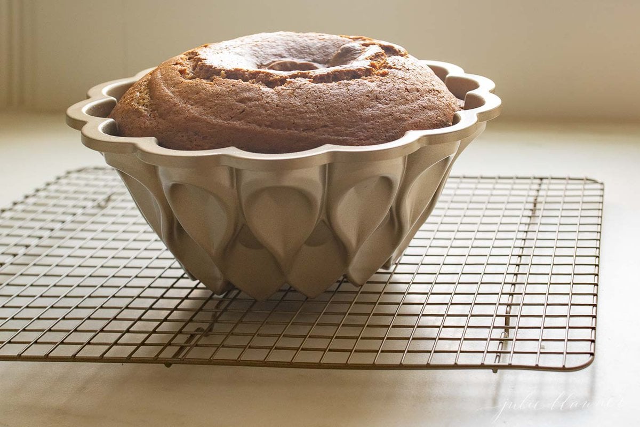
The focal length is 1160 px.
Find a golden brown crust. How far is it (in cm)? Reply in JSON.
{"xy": [286, 96], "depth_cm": 69.7}
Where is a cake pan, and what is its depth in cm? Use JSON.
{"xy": [287, 195], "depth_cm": 67.1}
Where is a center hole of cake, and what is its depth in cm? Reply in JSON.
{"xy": [292, 65], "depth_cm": 76.5}
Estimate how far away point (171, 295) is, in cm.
77.8
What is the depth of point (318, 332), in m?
0.718
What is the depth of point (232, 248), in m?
0.718
